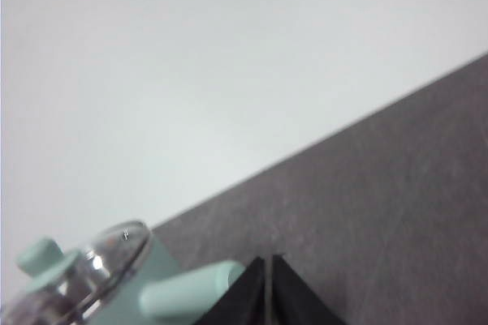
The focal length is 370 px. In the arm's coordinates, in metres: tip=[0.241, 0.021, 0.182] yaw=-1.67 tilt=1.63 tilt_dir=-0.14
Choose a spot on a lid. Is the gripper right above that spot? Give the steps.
Lid: pixel (78, 287)
Spot straight below the gripper: below the picture
Error right in the picture ≈ -0.176 m
Error up in the picture ≈ 0.140 m
Picture right, in the arm's axes = (cos(yaw), sin(yaw)) = (cos(-1.67), sin(-1.67)) = (-0.099, -0.995)
Picture up, in the arm's axes = (-sin(yaw), cos(yaw)) = (0.995, -0.099)
Move = error right × picture right + error up × picture up = -0.176 × (-0.099, -0.995) + 0.140 × (0.995, -0.099) = (0.157, 0.161) m
New position = tip + move = (0.241, 0.021) + (0.157, 0.161) = (0.398, 0.182) m
Length of the move = √(0.157² + 0.161²) = 0.225 m
Lined up (within 0.02 m)? 0.225 ≥ 0.02, so no
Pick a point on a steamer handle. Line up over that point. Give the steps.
Steamer handle: pixel (192, 287)
Spot straight below the gripper: below the picture
Error right in the picture ≈ -0.083 m
Error up in the picture ≈ 0.105 m
Picture right, in the arm's axes = (cos(yaw), sin(yaw)) = (cos(-1.67), sin(-1.67)) = (-0.099, -0.995)
Picture up, in the arm's axes = (-sin(yaw), cos(yaw)) = (0.995, -0.099)
Move = error right × picture right + error up × picture up = -0.083 × (-0.099, -0.995) + 0.105 × (0.995, -0.099) = (0.113, 0.072) m
New position = tip + move = (0.241, 0.021) + (0.113, 0.072) = (0.354, 0.093) m
Length of the move = √(0.113² + 0.072²) = 0.134 m
Lined up before the move (within 0.02 m)? 0.134 ≥ 0.02, so no
